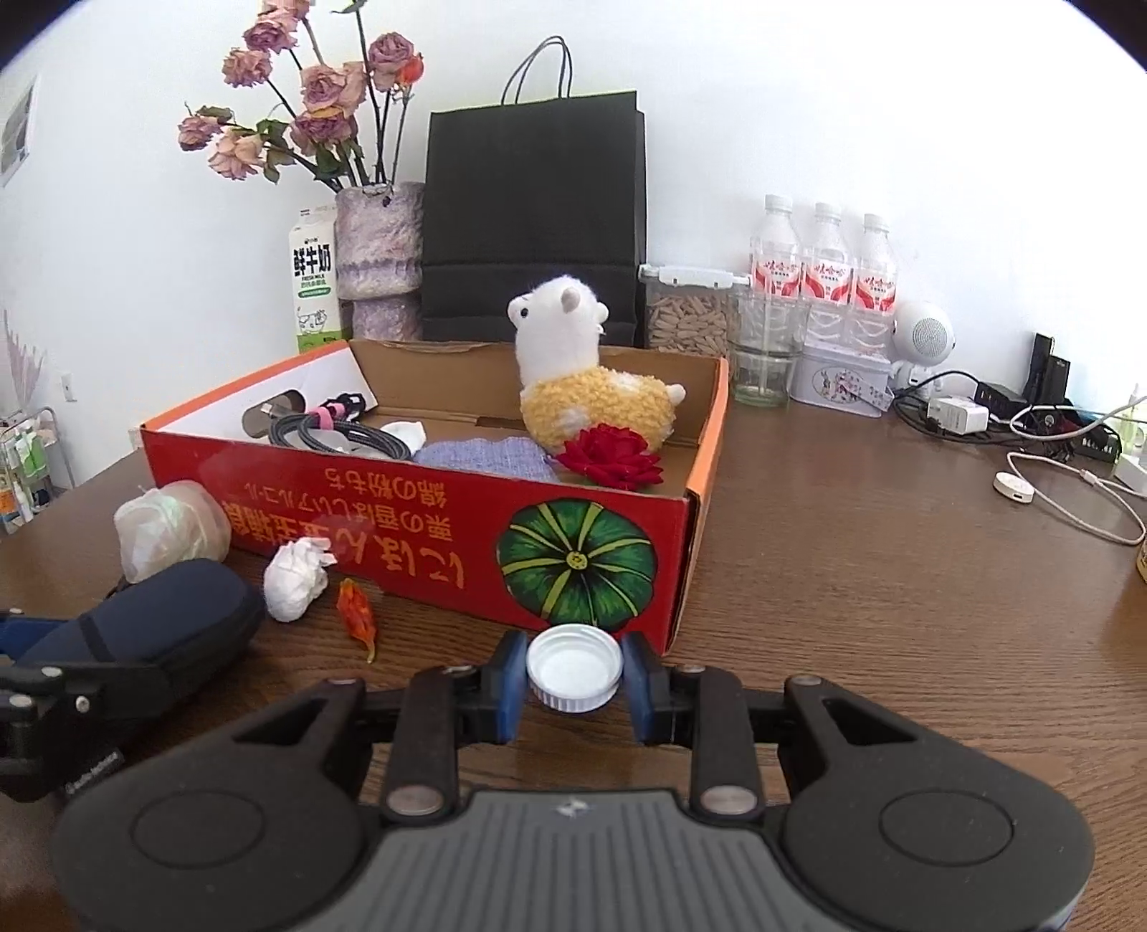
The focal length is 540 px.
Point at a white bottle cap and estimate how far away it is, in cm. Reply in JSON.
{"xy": [573, 667], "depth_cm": 12.6}
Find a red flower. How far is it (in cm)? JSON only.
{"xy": [610, 467], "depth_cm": 30.2}
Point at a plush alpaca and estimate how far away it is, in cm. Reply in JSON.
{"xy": [581, 387], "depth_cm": 34.2}
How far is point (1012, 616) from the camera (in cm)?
21.3
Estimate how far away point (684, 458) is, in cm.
37.1
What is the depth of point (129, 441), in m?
1.01
